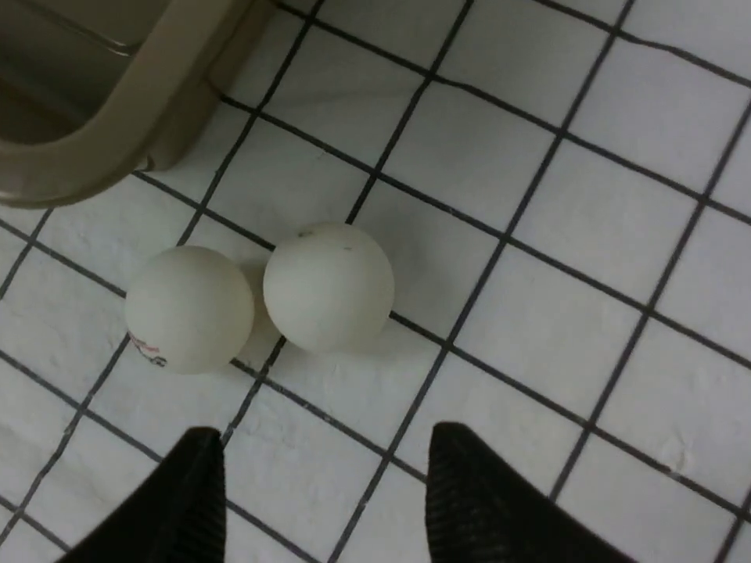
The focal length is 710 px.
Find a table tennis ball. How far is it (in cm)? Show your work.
Position in the image: (188, 303)
Edge pixels: (125, 310), (253, 310)
Apparent span = 253 - 125 = 128 px
True span: about 3.8 cm
Depth = focal length * true span / apparent span = 710 * 3.8 / 128 = 21.1 cm
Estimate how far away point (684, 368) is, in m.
0.218
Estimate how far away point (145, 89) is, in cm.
16.2
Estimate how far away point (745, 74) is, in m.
0.231
